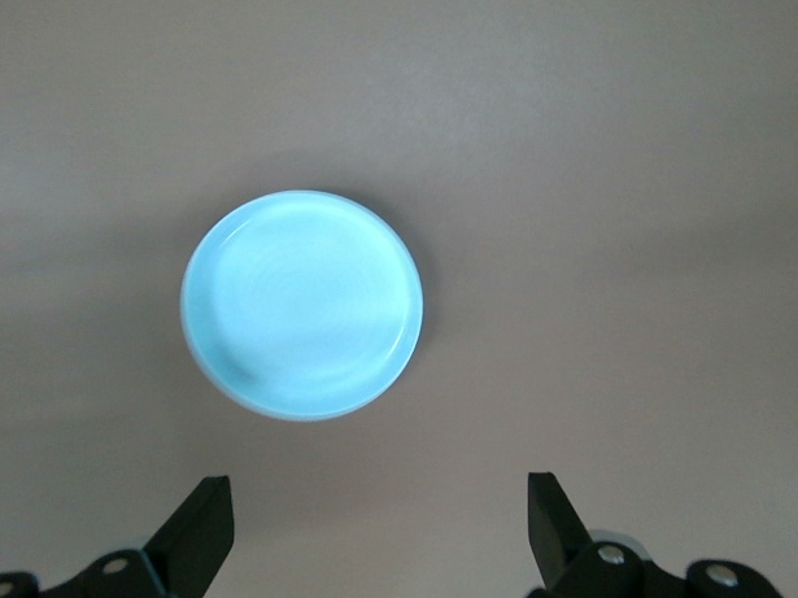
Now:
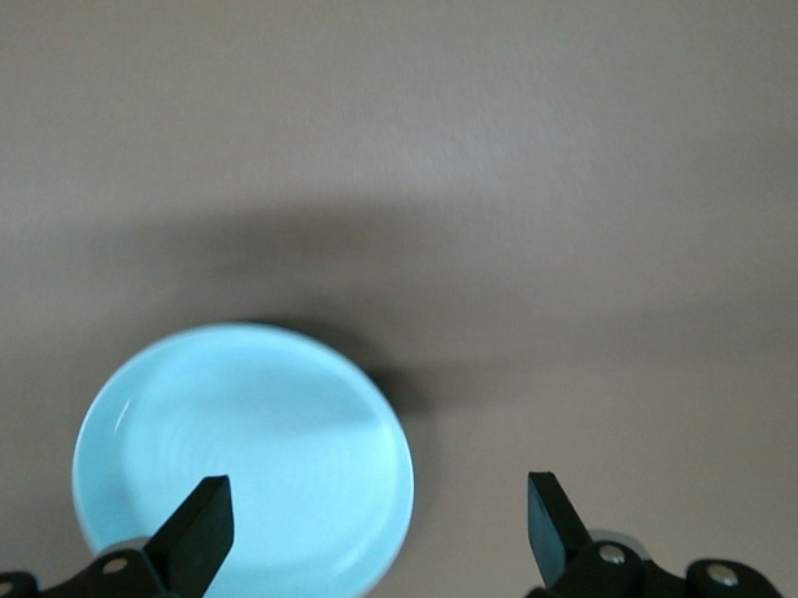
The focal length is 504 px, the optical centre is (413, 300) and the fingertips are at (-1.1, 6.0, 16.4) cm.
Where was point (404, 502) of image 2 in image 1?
[407, 347]
